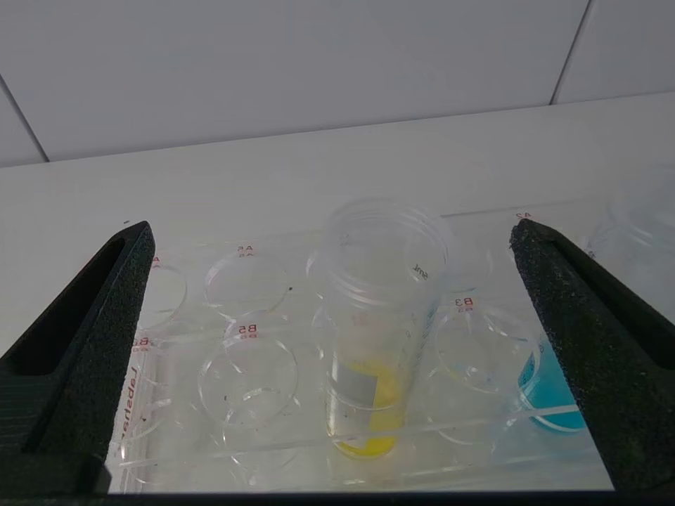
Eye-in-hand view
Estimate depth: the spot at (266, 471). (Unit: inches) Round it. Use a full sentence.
Relative to the camera, the spot at (266, 471) sits at a depth of 7 inches.

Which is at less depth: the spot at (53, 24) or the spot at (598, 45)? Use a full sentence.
Measured from the camera, the closer of the spot at (53, 24) and the spot at (598, 45) is the spot at (53, 24).

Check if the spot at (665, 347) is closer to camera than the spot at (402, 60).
yes

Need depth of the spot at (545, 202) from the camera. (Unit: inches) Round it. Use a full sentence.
The estimated depth of the spot at (545, 202) from the camera is 12 inches.

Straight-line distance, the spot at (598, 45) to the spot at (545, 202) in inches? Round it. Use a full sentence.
The segment joining the spot at (598, 45) and the spot at (545, 202) has a length of 6 inches.

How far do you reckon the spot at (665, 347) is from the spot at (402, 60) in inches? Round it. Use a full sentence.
The spot at (665, 347) and the spot at (402, 60) are 11 inches apart.

